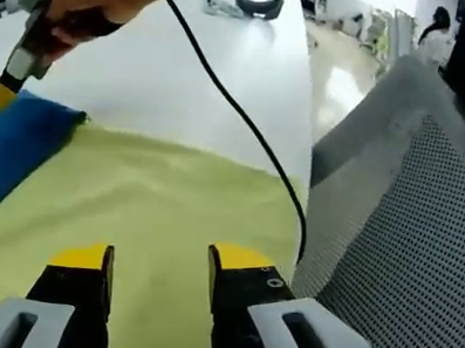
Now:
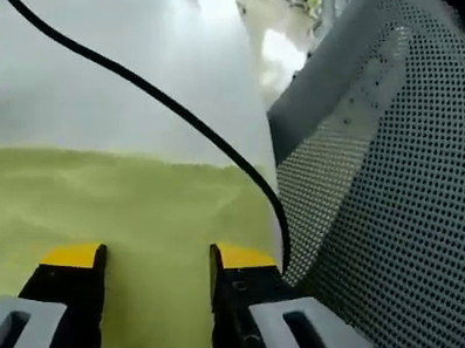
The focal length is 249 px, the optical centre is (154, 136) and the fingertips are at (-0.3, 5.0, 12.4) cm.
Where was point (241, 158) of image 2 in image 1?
[282, 170]
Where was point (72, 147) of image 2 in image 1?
[176, 141]
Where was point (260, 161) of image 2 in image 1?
[295, 174]
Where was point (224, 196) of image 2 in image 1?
[267, 196]
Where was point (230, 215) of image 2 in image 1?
[268, 216]
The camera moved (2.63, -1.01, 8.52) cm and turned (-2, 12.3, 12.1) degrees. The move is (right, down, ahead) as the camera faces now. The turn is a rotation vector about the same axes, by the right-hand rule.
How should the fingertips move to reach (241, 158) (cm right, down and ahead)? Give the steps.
Match in image 1: (282, 170)
Lens distortion: large, but it mostly cancels out here
Without the rotation = (282, 170) rotated by (2, -12.3, -12.1) degrees = (223, 139)
Disparity in y = 139 − 158 = -19 px
Pixels from centre = 139 − 136 = 3 px
Depth = (focal length × move down − pixels from centre × move ahead) ÷ disparity = (249 × (-1.01) − 3 × 8.52) ÷ (-19) = (-251.49 − 25.56) ÷ (-19) = -277.05 ÷ (-19) = 14.6 cm
Right of the camera ≈ 5.4 cm
Down from the camera ≈ 1.4 cm
Offset = (right, down, depth) − fingertips = (5.4, 1.4, 14.6) − (-0.3, 5.0, 12.4) = (5.7, -3.6, 2.2) cm
Between the fingers? no
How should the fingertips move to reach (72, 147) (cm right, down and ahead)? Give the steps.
Match in image 1: (176, 141)
Lens distortion: too large to triangulate
Estimated depth ≈ 17.4 cm
Right of the camera ≈ -6.0 cm
Down from the camera ≈ 0.8 cm
Offset = (right, down, depth) − fingertips = (-6.0, 0.8, 17.4) − (-0.3, 5.0, 12.4) = (-5.7, -4.2, 5.0) cm
Between the fingers? no
